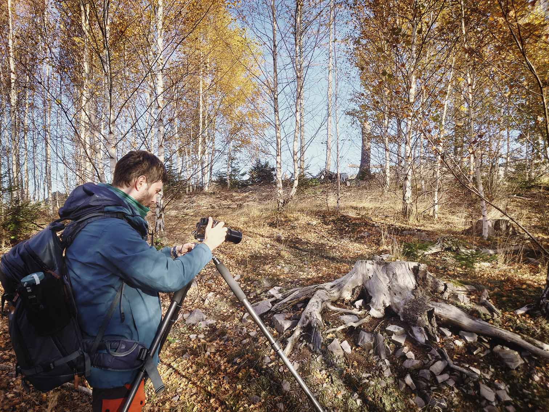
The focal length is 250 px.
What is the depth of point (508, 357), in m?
2.289
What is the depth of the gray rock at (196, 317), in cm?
371.1
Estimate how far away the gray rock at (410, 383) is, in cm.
230.1
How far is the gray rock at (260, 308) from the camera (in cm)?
355.3
